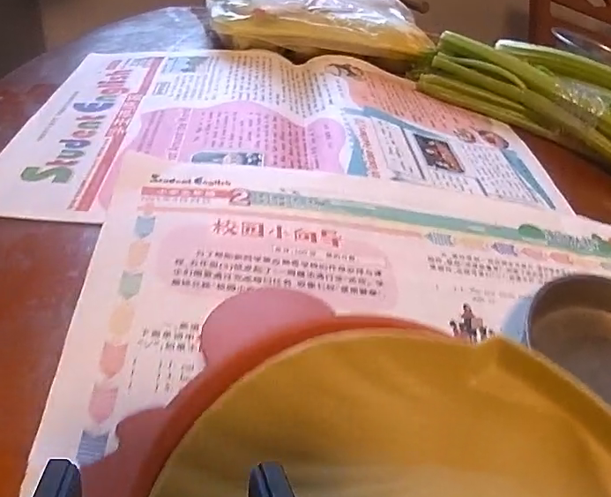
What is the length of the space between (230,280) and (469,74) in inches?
13.15

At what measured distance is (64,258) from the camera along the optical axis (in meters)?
0.23

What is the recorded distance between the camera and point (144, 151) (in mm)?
311

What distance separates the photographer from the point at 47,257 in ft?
0.74

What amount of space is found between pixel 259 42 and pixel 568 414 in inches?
16.11

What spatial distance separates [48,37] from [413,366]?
133.8 centimetres

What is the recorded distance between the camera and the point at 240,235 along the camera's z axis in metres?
0.25

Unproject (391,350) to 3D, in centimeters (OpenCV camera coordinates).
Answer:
(2.4, 2.7, 14.8)

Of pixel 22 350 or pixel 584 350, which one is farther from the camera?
pixel 584 350

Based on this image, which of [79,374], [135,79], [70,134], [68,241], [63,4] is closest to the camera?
[79,374]

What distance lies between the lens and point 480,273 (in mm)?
267

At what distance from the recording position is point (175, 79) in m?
0.40

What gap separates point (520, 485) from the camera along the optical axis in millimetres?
138

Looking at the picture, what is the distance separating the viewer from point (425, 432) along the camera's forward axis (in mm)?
143

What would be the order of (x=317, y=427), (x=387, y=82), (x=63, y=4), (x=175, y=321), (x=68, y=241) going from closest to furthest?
(x=317, y=427) < (x=175, y=321) < (x=68, y=241) < (x=387, y=82) < (x=63, y=4)

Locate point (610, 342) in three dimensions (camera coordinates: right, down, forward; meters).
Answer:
(0.161, 0.039, 0.247)

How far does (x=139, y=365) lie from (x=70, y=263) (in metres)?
0.07

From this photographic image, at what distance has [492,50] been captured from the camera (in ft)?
1.48

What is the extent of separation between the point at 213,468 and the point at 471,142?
0.35 m

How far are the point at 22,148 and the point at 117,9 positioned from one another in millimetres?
1061

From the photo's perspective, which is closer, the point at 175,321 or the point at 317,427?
the point at 317,427

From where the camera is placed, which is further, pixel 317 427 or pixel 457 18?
pixel 457 18

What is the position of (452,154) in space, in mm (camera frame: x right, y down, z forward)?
(106, -68, 376)
